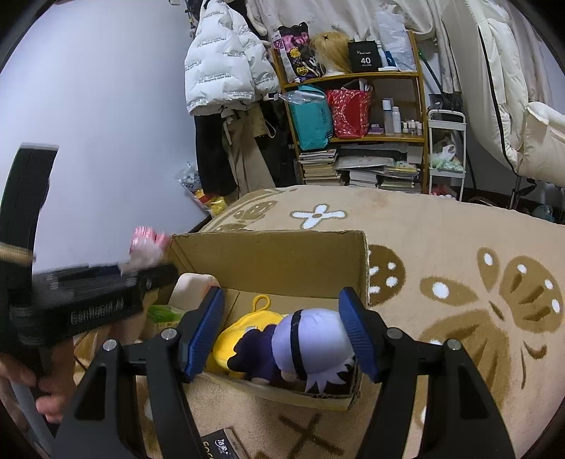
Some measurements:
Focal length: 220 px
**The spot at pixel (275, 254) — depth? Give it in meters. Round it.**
Approximately 0.24 meters

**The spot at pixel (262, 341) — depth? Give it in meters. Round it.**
Approximately 0.16 meters

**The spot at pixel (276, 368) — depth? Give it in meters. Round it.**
Approximately 0.14 meters

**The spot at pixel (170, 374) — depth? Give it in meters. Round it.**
Approximately 0.05 meters

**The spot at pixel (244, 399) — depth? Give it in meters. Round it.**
Approximately 0.18 meters

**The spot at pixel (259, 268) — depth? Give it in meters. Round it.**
Approximately 0.26 meters

